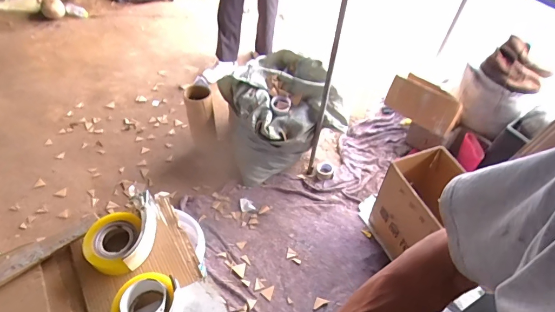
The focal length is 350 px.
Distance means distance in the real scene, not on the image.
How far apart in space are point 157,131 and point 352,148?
1.17 meters

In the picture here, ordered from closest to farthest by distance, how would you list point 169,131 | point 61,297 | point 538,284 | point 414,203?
point 538,284
point 61,297
point 414,203
point 169,131

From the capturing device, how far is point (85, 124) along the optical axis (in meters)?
2.15

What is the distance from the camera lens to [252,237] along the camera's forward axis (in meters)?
1.61

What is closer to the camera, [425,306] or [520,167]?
[520,167]

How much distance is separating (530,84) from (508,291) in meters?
1.62

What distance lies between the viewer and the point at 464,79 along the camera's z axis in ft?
5.48

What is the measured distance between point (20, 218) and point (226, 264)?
1.00 m

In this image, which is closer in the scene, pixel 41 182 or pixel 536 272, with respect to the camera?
pixel 536 272

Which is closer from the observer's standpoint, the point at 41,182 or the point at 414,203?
the point at 414,203

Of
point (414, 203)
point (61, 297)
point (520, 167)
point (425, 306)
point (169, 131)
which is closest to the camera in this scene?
point (520, 167)

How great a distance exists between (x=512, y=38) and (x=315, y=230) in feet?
4.27

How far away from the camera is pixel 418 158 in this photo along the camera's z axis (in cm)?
138.9

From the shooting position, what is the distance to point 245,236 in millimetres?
1616

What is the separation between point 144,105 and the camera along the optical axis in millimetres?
2327

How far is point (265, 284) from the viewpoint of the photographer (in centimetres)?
144.2

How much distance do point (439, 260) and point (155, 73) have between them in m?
2.73

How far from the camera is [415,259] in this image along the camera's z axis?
0.42 m

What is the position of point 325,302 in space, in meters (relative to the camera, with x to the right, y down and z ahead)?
(0.191, 0.583, 1.390)

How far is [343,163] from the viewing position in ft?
6.36

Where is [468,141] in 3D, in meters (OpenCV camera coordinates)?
(0.923, -0.069, 1.683)

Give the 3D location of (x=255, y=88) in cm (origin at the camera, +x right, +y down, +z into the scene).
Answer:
(-11.5, -34.4, 177.9)

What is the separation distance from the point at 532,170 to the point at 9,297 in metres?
0.87
